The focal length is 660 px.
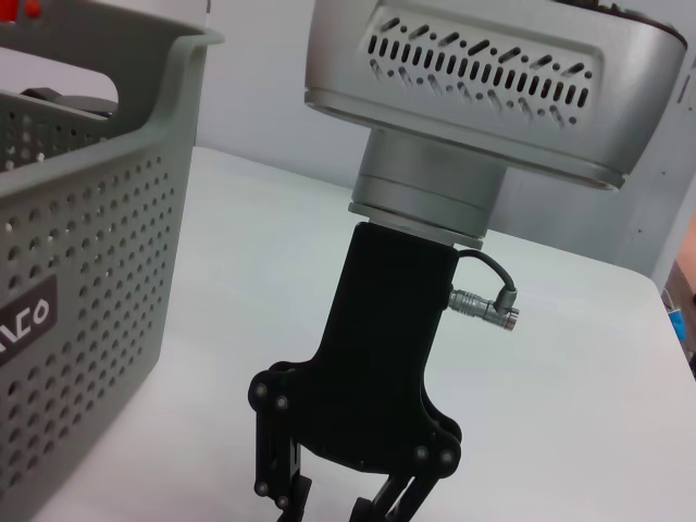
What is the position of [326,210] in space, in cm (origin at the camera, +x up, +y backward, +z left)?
(6.2, -73.1, 1.6)

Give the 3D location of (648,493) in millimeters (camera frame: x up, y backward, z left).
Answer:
(-131, -385, -177)

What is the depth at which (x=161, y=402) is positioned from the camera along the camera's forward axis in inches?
14.48

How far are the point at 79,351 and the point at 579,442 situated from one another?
11.92 inches

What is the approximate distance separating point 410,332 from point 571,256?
1.923 ft

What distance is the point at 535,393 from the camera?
46.1cm

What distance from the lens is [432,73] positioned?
0.18 metres

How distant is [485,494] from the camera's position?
0.35 metres

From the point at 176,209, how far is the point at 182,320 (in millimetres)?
132

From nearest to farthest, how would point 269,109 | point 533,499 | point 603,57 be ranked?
1. point 603,57
2. point 533,499
3. point 269,109

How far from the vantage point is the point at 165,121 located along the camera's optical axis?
0.28 metres

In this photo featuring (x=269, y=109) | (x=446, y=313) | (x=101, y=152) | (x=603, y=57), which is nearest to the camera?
(x=603, y=57)

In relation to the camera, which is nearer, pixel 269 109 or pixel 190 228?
pixel 190 228

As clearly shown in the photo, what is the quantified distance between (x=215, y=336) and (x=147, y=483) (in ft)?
0.47

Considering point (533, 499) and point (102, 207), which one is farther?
point (533, 499)

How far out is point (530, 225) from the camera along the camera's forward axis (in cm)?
86.1

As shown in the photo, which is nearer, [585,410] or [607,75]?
[607,75]

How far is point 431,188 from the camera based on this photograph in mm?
211

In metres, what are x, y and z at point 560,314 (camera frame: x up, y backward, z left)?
(-0.044, -0.596, -0.196)

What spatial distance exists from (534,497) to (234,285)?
0.878ft

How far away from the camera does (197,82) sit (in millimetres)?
314

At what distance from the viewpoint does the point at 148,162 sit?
0.29 meters

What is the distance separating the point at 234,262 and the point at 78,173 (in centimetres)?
32.5
